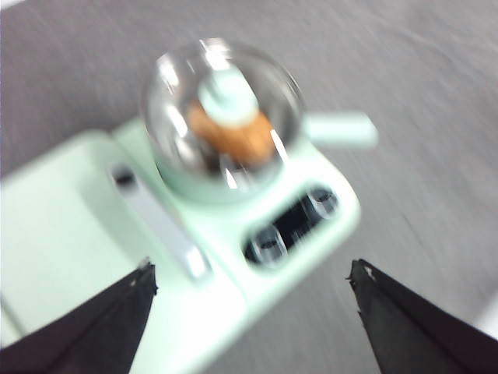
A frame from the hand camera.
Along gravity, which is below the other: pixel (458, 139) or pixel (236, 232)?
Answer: Pixel (458, 139).
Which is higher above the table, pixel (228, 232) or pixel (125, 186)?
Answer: Pixel (125, 186).
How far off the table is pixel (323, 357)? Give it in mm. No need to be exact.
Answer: 0 millimeters.
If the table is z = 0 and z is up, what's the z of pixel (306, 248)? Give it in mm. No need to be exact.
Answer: 57 millimeters.
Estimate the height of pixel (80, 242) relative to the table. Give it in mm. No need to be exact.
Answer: 85 millimeters.
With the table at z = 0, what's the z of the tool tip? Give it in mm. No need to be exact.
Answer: 308 millimeters.
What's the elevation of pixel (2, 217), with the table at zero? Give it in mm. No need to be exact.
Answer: 85 millimeters.
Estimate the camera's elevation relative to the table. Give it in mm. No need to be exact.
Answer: 432 millimeters.
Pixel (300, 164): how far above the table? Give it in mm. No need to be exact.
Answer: 53 millimeters.
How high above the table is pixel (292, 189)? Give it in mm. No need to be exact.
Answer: 55 millimeters.
